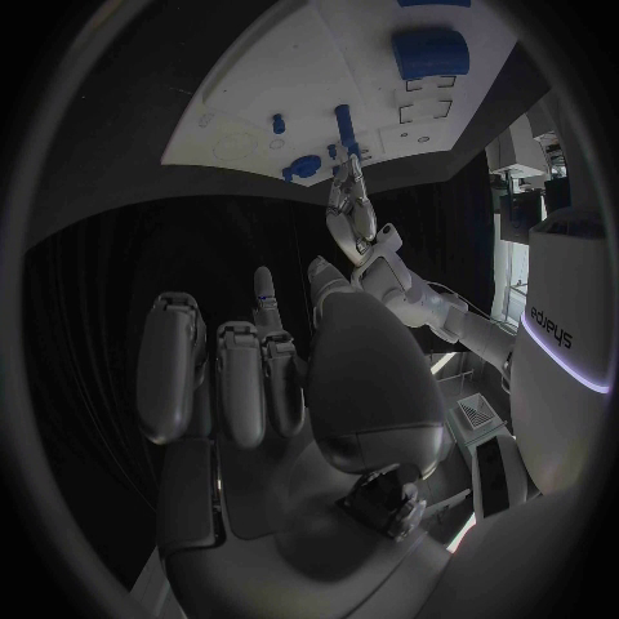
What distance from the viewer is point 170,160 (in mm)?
153

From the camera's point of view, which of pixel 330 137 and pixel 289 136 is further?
pixel 330 137

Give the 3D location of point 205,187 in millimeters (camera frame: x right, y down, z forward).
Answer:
(-197, -190, 276)

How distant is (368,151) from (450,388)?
2.990 metres

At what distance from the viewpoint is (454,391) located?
6.413ft

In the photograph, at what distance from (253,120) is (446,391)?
308.6cm

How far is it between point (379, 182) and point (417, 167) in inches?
6.57

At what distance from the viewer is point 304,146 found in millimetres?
242

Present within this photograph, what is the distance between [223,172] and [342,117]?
0.717ft

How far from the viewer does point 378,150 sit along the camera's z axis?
0.897 feet

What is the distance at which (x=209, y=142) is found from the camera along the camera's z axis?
159mm

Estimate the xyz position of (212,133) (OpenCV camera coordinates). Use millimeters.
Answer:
(-110, -164, 146)

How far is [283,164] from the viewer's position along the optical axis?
0.938 ft

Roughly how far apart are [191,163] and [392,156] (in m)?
0.393

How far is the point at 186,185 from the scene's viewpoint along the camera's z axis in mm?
236

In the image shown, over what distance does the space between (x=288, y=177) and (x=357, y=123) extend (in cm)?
16.7

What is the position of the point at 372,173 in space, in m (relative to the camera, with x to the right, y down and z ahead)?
(0.195, -0.315, 0.427)

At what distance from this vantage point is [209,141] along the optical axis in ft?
0.513

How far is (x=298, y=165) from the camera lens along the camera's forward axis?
28.6 cm
